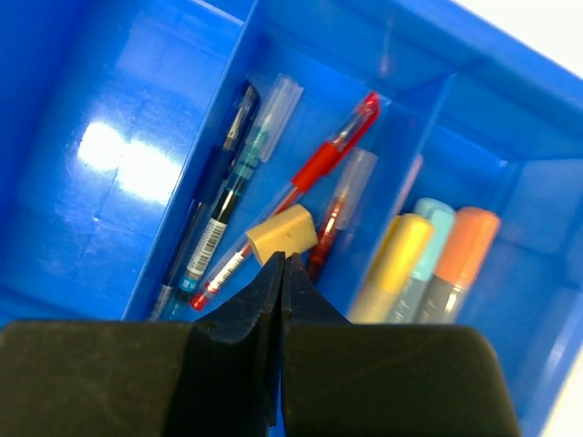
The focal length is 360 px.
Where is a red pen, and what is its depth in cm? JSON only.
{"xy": [357, 172], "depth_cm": 19.1}
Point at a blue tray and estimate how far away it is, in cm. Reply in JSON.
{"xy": [118, 88], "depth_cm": 17.8}
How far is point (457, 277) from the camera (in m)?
0.194
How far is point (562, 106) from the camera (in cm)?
13.7
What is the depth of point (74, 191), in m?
0.180
